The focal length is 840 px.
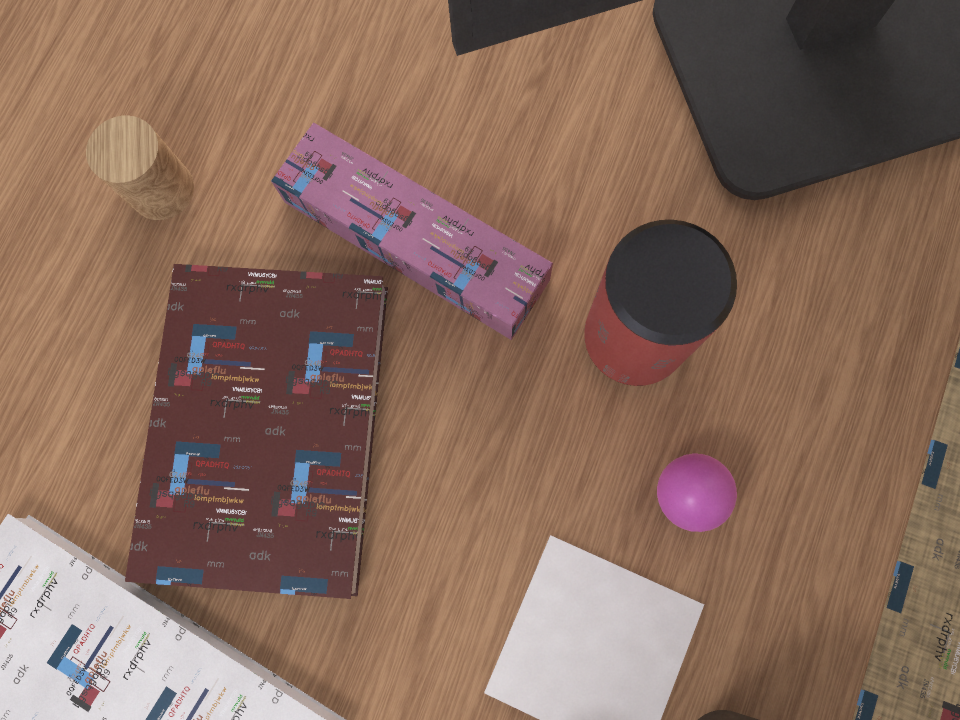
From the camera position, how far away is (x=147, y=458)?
506 mm

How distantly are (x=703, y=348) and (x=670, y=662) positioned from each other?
19.2cm

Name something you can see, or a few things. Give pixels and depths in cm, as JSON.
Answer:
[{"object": "box", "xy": [413, 230], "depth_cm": 51.9}, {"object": "ball", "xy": [696, 492], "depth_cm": 47.2}]

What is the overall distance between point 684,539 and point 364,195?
290mm

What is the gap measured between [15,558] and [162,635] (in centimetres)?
10.1

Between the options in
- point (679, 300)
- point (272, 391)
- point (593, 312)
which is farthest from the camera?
point (272, 391)

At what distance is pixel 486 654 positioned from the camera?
19.69 inches

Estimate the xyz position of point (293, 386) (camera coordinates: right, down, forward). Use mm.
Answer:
(-114, 16, 513)

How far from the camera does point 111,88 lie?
0.59 metres

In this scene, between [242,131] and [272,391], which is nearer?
[272,391]

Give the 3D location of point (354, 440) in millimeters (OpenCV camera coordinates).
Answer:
(-76, 48, 505)

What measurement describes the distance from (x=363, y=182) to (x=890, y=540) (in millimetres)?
390

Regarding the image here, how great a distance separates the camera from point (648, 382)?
20.36 inches

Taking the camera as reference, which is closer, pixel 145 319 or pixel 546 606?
pixel 546 606

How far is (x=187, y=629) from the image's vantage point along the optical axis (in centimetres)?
49.2

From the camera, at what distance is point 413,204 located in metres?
0.52

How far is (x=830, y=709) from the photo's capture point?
19.23 inches

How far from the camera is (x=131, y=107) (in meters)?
0.58
